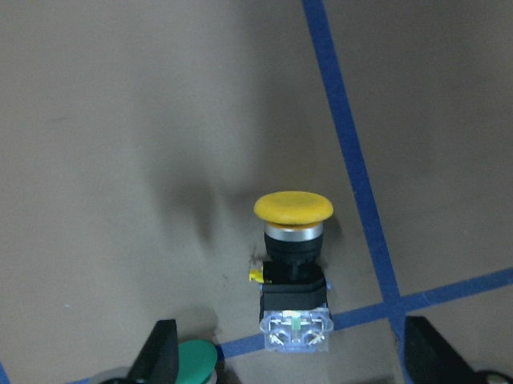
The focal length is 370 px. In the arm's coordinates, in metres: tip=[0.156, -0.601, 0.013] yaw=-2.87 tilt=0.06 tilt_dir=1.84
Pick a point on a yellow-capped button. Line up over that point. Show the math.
Yellow-capped button: pixel (287, 207)
Going straight down, the gripper lands at: (285, 308)
Offset right in the image ~ 0.001 m
Offset up in the image ~ 0.049 m
Image right, in the arm's axes = (cos(yaw), sin(yaw)) = (cos(-2.87), sin(-2.87)) = (-0.963, -0.268)
Image up, in the arm's axes = (-sin(yaw), cos(yaw)) = (0.268, -0.963)
Move = offset right * image right + offset up * image up = 0.001 * (-0.963, -0.268) + 0.049 * (0.268, -0.963) = (0.012, -0.047) m
Target = tip + move = (0.156, -0.601) + (0.012, -0.047) = (0.168, -0.648) m
Length of the move = sqrt(0.012**2 + (-0.047)**2) = 0.049 m
Lined up before the move (within 0.02 m)? 0.049 >= 0.02, so no
